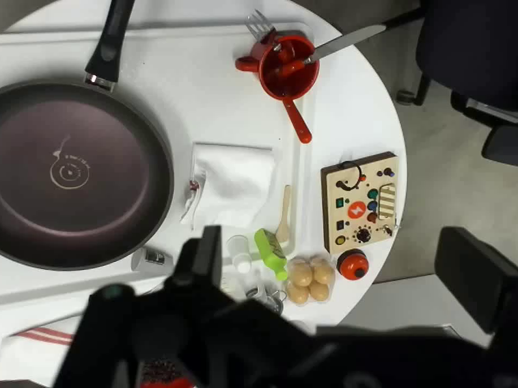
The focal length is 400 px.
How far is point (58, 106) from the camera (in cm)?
58.0
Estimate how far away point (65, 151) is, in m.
0.610
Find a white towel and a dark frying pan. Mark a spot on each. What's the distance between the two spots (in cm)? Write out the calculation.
White towel: at (232, 168), depth ≈ 67.6 cm
Dark frying pan: at (59, 170), depth ≈ 62.2 cm
Difference in the image plane ≈ 26.8 cm
Depth difference = 67.6 − 62.2 = 5.4 cm
Straight-line distance = √(difference in the image plane² + depth difference²) = √(26.8² + 5.4²) = 27.3 cm
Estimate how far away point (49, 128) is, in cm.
59.0
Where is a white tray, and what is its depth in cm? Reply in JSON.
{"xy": [205, 98], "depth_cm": 63.2}
